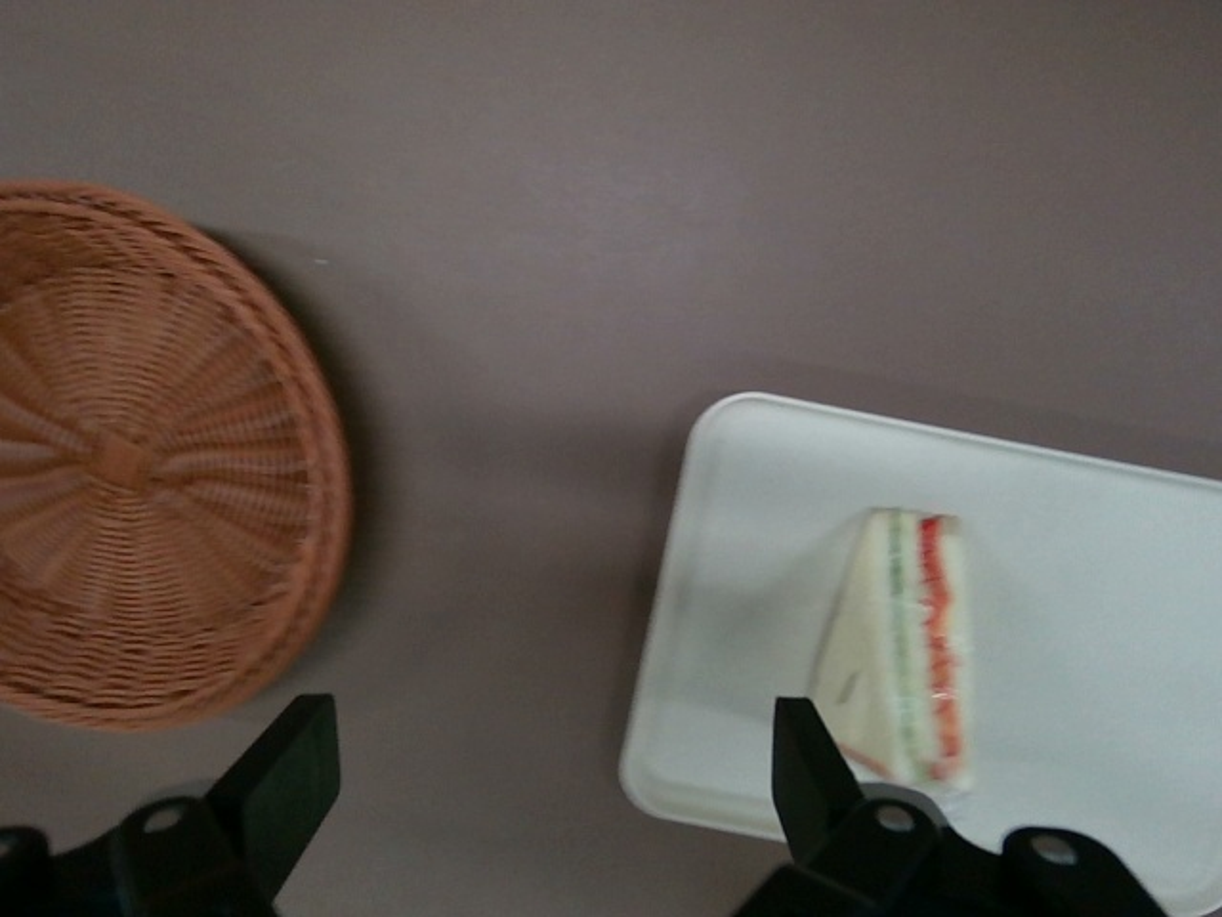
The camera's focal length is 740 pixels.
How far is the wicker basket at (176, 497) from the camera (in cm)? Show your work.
True span ≈ 26.8 cm
Edges: (175, 218), (175, 723)
Apparent span = 723 - 218 = 505 px
Depth = focal length × true span / apparent span = 740 × 26.8 / 505 = 39.3 cm
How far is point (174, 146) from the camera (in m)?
0.402
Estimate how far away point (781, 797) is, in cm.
13.7
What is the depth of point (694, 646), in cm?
43.9
